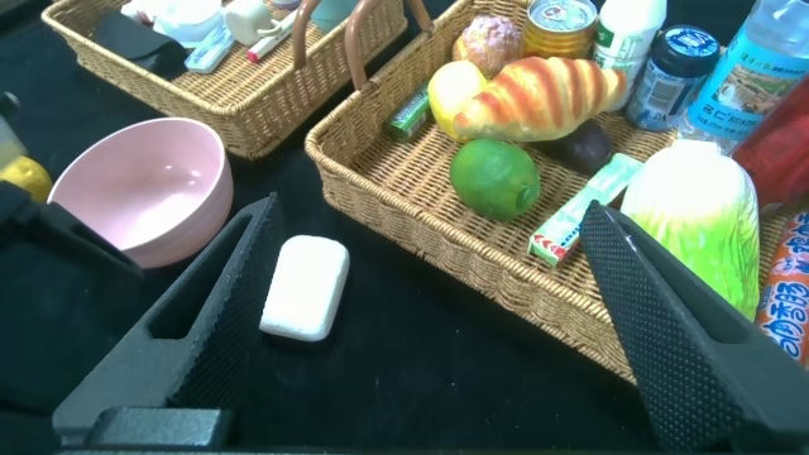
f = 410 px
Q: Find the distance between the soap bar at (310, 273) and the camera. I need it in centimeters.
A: Roughly 33.8 centimeters.
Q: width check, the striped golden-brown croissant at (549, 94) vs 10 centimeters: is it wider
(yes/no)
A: No.
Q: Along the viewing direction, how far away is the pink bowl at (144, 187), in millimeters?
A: Roughly 401 millimeters.
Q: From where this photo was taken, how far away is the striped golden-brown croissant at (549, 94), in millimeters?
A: Roughly 323 millimeters.
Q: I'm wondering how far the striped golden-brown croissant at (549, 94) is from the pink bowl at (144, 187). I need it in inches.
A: Roughly 15.1 inches.
